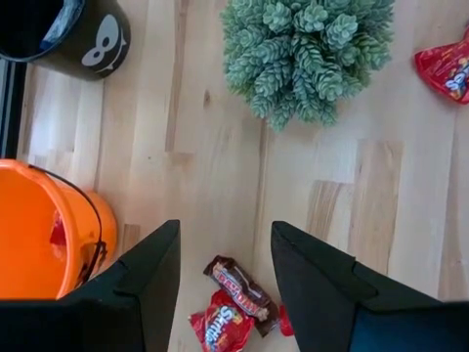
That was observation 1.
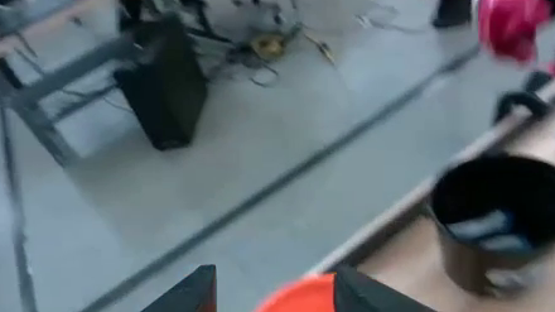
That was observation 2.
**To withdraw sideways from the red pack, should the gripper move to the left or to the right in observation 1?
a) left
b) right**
a)

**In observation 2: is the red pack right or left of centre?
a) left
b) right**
b)

